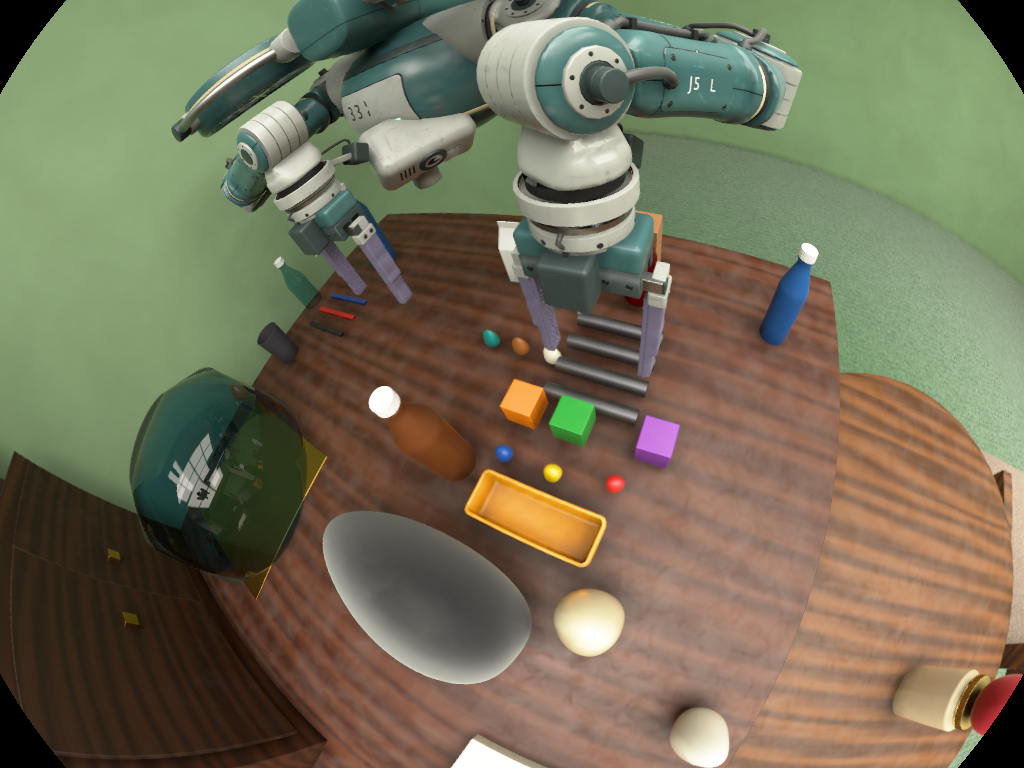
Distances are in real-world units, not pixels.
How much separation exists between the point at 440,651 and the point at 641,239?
1.241 feet

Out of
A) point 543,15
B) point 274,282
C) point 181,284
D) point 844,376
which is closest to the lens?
point 543,15

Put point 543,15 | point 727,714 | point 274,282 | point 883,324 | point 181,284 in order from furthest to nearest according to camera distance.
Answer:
point 883,324, point 274,282, point 181,284, point 727,714, point 543,15

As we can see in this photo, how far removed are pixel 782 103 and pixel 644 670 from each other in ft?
2.018

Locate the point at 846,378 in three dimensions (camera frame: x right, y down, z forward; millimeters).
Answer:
(644, -11, 467)

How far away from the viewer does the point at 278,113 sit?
0.199 metres

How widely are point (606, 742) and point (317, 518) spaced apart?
1.965 feet

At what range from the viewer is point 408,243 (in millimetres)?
910

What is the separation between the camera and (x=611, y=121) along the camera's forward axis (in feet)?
0.398

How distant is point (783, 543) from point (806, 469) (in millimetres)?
118

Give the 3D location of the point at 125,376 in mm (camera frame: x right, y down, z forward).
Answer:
(-985, -19, 514)

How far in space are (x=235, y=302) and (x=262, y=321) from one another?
0.113 m

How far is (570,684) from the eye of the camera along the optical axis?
34.2cm

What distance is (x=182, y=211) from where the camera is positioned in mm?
543

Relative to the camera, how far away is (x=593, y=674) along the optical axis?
1.126ft

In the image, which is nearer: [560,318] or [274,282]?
[560,318]

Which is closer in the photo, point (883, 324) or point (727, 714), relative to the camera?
point (727, 714)

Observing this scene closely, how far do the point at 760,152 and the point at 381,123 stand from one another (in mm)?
3264

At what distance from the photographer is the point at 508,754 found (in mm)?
289

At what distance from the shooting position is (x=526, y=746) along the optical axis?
0.987 ft

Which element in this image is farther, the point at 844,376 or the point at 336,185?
the point at 844,376

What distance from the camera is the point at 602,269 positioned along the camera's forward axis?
0.198m

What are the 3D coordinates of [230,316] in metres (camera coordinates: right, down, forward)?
(-0.801, -0.192, 0.775)
